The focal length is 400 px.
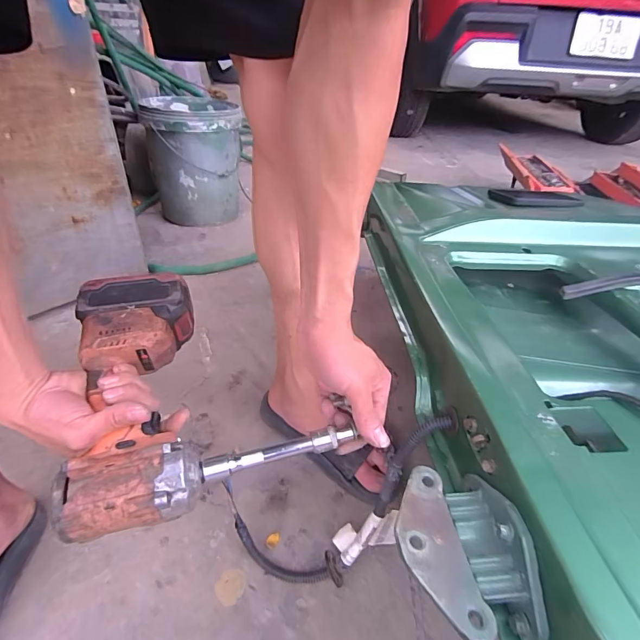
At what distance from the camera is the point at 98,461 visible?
1.119 feet

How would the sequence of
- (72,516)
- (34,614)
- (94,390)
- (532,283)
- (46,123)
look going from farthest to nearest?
(46,123), (532,283), (34,614), (94,390), (72,516)

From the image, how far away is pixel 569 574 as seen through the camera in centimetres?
26.5

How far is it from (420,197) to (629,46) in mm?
2139

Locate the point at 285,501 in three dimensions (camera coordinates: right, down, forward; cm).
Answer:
(-5.1, 26.9, 59.3)

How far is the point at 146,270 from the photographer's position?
1.032 meters

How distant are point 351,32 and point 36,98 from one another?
2.423 feet

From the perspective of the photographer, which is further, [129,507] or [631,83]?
[631,83]

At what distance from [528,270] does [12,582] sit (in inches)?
33.46

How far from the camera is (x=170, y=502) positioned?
1.096 ft

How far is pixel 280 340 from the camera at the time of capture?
60.6 cm

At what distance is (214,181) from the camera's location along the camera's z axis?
1265 millimetres

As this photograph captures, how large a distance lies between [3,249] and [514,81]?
240.9cm

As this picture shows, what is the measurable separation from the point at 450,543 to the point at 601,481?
0.136 meters

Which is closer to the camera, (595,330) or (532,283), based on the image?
(595,330)

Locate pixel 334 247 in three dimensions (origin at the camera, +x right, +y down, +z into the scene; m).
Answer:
(0.013, -0.063, 0.351)

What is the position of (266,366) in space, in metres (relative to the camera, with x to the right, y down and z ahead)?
(-0.111, 0.096, 0.830)

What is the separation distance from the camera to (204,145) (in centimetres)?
120.5

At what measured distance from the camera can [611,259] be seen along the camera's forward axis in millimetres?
644

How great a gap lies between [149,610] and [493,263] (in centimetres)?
69.6

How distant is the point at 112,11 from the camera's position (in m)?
1.735

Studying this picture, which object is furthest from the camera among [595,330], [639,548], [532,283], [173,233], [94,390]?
[173,233]

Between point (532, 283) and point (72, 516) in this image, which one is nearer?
point (72, 516)
